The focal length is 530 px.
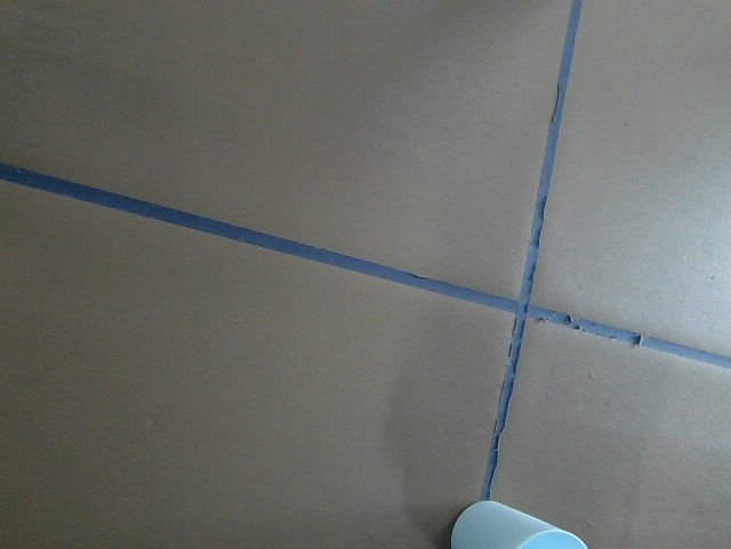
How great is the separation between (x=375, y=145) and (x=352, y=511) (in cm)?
26.9

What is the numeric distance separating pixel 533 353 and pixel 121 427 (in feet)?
1.021

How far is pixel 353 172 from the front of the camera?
39.1cm

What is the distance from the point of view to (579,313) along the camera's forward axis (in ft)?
1.478

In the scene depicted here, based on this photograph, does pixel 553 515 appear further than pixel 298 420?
Yes

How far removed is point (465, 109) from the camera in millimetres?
420

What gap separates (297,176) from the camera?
37.8 cm

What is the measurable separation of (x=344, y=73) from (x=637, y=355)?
0.345 metres

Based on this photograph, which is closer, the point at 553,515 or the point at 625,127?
the point at 553,515

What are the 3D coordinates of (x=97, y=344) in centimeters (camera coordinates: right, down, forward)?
(-17.0, 4.2, 33.6)

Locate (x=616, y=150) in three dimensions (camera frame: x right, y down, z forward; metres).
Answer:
(0.220, -0.112, 0.466)

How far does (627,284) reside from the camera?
0.467 metres

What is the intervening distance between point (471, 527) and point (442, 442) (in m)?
0.063

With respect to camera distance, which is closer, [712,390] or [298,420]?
[298,420]

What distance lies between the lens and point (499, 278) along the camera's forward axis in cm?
42.7

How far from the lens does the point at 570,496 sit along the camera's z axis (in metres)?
0.444

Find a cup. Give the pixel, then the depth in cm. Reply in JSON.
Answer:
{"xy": [516, 530], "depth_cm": 36.0}

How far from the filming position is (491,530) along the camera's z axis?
1.226ft
